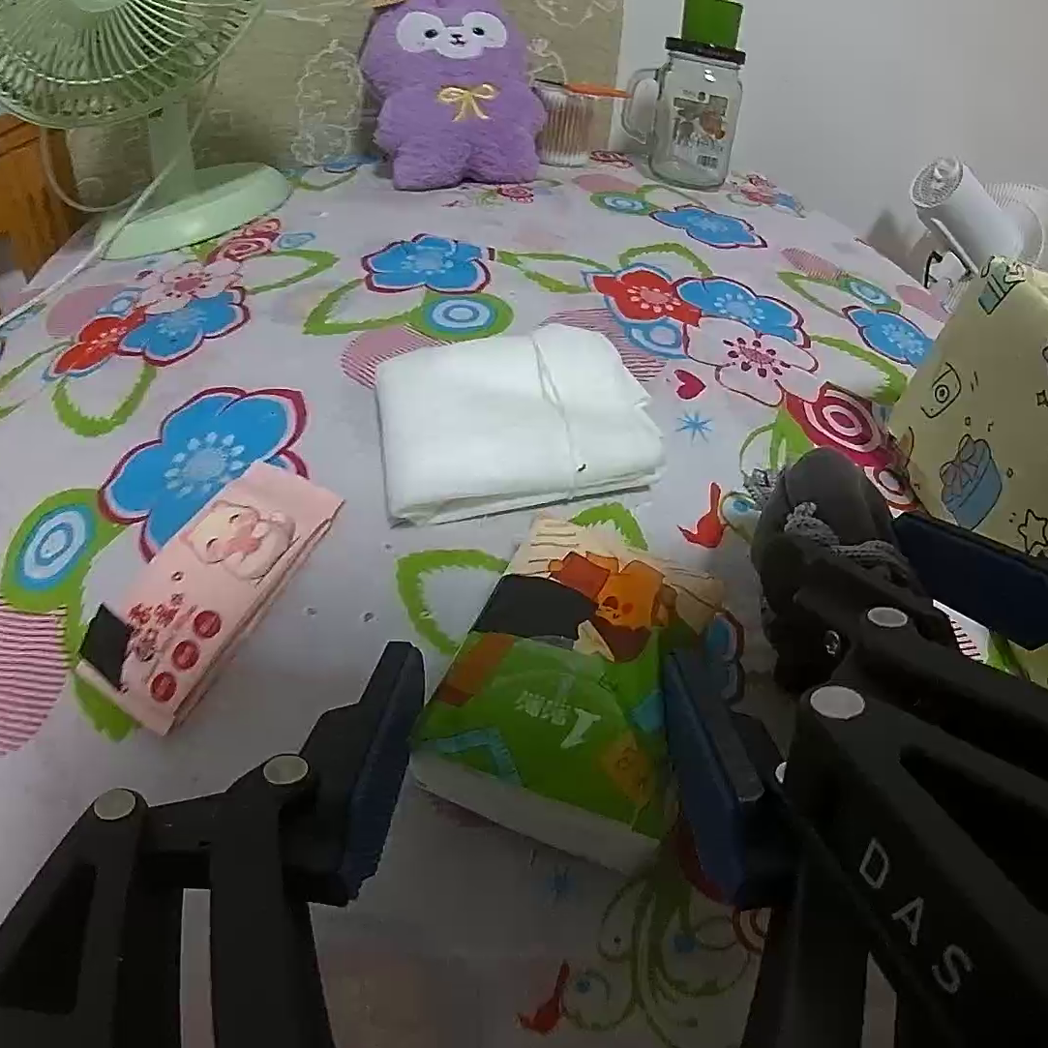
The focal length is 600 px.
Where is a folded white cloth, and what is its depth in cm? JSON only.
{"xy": [514, 429], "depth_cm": 18.0}
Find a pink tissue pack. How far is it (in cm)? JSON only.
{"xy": [204, 593], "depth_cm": 14.5}
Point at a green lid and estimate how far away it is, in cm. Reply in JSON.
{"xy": [712, 21], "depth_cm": 36.2}
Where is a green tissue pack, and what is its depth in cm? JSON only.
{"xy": [579, 680], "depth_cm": 11.4}
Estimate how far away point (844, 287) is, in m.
0.347
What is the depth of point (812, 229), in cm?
43.1
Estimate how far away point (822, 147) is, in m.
0.601
